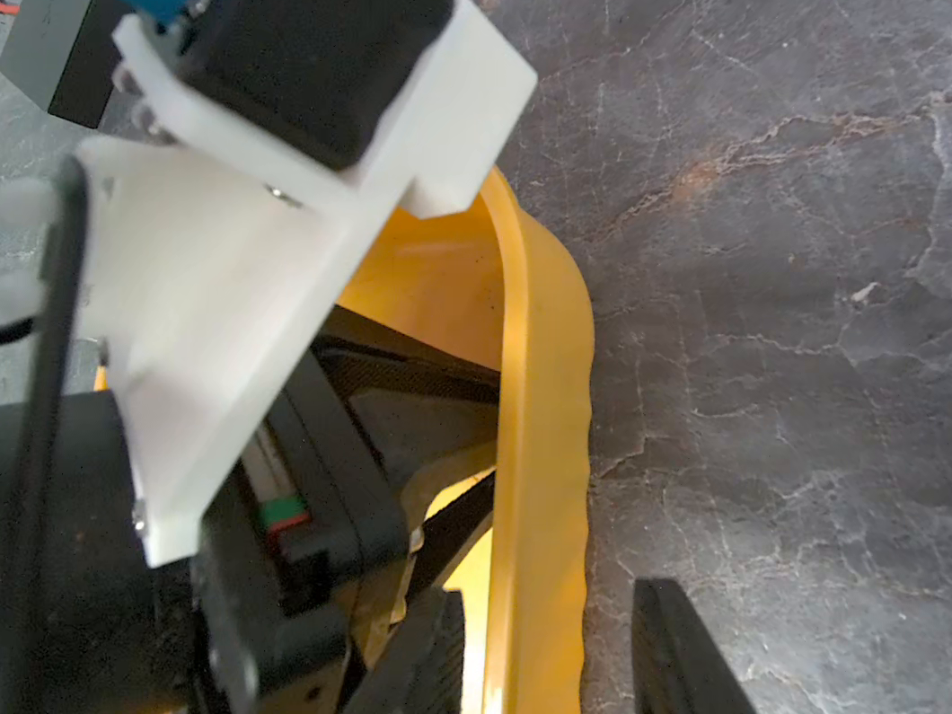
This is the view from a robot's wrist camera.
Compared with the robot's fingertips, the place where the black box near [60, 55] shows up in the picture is higher.
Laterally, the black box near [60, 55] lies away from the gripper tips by 11.4 inches to the left.
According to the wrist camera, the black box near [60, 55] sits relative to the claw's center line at 1.8 inches up.
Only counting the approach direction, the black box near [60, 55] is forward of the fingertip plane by 12.3 inches.
